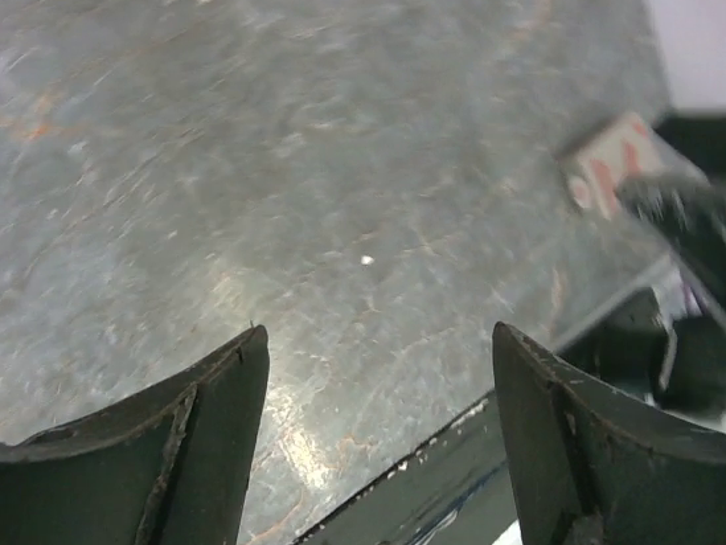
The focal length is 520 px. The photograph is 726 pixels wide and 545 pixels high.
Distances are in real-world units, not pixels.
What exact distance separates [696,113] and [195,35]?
0.302 m

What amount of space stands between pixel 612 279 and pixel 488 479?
0.246 meters

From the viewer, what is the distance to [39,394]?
0.933 feet

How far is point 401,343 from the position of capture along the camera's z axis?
397 millimetres

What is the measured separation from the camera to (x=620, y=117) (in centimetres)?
54.0

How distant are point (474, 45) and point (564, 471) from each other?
426 mm

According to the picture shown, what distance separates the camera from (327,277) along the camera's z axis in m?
0.369

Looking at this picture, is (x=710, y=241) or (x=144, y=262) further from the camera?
(x=144, y=262)

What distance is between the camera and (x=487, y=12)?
0.451 meters

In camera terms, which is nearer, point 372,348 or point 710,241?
point 710,241

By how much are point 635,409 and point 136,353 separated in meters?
0.285

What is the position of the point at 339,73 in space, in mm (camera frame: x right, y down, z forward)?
(-17, -145, 378)

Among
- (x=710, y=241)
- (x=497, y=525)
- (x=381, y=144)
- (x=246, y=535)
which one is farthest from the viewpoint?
(x=497, y=525)

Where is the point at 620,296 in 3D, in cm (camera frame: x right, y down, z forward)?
(27.1, 2.6, 53.1)

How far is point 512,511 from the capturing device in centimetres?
44.2

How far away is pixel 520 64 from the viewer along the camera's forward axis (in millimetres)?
469

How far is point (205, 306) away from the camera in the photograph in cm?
32.8

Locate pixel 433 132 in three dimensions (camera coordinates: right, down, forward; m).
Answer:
(0.057, -0.113, 0.417)

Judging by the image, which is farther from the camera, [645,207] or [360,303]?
[360,303]

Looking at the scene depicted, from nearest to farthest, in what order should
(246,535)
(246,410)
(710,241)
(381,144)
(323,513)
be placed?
(246,410) → (710,241) → (246,535) → (323,513) → (381,144)

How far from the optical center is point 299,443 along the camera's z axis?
0.354 metres

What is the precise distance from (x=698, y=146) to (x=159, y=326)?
330mm

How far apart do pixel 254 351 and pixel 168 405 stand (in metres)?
0.043
